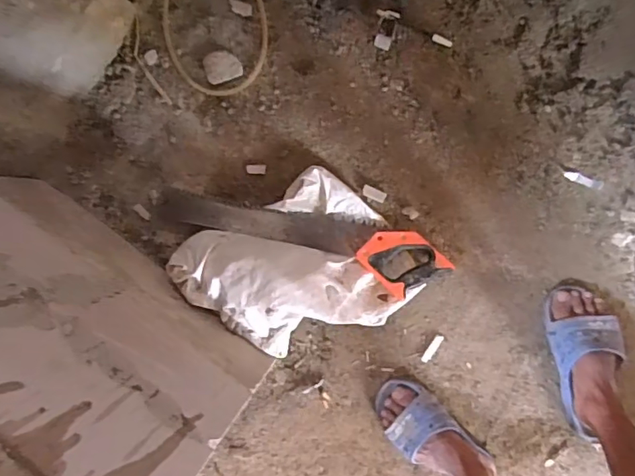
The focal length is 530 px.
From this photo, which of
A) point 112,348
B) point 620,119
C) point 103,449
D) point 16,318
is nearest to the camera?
point 103,449

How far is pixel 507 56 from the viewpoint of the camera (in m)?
0.977

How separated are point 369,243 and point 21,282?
577 millimetres

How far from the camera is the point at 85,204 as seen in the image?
109.5cm

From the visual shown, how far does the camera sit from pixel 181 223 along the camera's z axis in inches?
41.80

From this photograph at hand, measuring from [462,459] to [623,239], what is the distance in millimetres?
487

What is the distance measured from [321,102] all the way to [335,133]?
68mm

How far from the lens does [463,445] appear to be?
93.4 cm

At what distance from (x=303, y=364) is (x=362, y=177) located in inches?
15.37

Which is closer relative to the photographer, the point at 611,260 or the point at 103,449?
the point at 103,449

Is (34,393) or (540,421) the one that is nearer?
(34,393)

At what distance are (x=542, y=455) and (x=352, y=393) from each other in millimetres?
377

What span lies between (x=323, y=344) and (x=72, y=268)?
48.6 centimetres

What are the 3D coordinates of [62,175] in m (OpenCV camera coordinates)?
(-0.529, -0.129, 1.088)

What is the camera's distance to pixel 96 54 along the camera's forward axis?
1.018 m

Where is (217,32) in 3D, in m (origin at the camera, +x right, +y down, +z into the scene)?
(-0.193, -0.397, 1.033)

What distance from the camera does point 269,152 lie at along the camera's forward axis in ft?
3.421

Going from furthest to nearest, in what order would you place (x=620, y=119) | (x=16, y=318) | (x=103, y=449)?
(x=620, y=119), (x=16, y=318), (x=103, y=449)

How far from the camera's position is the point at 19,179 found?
103.2cm

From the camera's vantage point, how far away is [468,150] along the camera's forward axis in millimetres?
1000

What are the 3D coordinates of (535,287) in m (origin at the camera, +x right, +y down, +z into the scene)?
(0.407, 0.092, 0.995)

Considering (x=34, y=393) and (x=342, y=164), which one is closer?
(x=34, y=393)

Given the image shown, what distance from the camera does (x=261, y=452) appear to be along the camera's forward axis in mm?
1076
